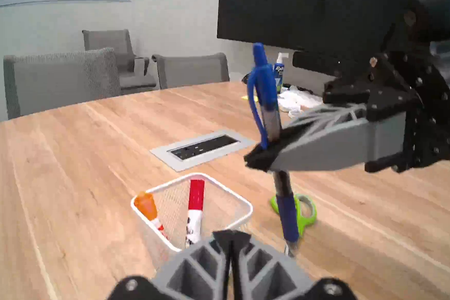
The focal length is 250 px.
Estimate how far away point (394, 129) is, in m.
0.127
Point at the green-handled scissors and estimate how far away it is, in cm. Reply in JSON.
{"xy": [306, 219], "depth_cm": 39.7}
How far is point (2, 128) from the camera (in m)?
0.630
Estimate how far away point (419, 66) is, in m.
0.129
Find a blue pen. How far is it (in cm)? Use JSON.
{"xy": [261, 78], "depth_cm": 12.1}
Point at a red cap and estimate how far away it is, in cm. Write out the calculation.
Pixel: (196, 190)
Opposite edges: (195, 209), (197, 179)
Size in pixels = sqrt((197 - 195)**2 + (209 - 179)**2) = 30 px
Physical size ~ 3.5 cm
Depth = focal length * physical size / size in pixels = 250 * 3.5 / 30 = 29.2 cm
